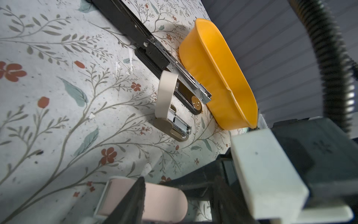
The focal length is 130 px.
Estimate depth: the small pink stapler near (164, 200). A rough figure will do.

4 in.

Is the small pink stapler near (164, 200) positioned to the left or right of the gripper in this frame?

Left.

